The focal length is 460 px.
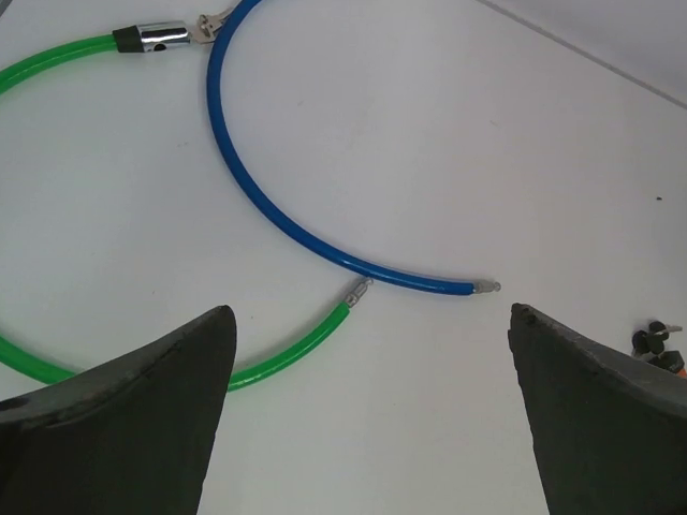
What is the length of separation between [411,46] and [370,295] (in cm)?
29.0

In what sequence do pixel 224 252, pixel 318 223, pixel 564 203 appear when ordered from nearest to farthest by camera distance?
pixel 224 252, pixel 318 223, pixel 564 203

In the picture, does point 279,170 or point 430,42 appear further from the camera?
point 430,42

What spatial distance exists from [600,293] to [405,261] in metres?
0.230

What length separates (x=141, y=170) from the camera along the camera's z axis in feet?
1.222

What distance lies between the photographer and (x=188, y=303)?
1.156 ft

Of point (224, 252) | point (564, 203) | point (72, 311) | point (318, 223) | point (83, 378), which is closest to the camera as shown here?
point (83, 378)

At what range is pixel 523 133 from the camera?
513mm

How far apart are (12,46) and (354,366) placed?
365 mm

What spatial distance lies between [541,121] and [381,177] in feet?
0.769

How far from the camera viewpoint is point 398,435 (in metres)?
0.367

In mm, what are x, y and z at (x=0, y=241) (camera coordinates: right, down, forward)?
(-233, -11, 329)

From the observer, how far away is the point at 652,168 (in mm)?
565

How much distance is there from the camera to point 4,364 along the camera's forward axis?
0.304 meters

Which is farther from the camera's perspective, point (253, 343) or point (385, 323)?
point (385, 323)

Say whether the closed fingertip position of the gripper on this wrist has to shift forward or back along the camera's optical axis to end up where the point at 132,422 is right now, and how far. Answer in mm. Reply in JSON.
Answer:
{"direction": "back", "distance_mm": 60}

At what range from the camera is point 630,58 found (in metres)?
0.618

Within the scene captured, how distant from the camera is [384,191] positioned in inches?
17.06

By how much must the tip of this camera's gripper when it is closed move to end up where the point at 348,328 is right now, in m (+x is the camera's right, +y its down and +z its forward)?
(-0.005, 0.041, 0.233)

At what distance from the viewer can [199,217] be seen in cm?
37.4

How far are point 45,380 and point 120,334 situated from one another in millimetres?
50

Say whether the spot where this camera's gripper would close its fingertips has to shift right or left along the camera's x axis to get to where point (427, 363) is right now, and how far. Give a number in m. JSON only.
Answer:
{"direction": "right", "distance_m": 0.063}

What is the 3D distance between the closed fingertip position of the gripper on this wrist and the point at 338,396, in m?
0.232

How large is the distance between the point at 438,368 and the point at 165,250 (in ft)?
0.792

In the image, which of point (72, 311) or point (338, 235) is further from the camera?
point (338, 235)

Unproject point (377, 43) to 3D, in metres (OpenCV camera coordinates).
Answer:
(0.037, -0.228, 0.489)

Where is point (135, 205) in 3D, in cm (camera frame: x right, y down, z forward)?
(-15.8, -4.0, 36.3)
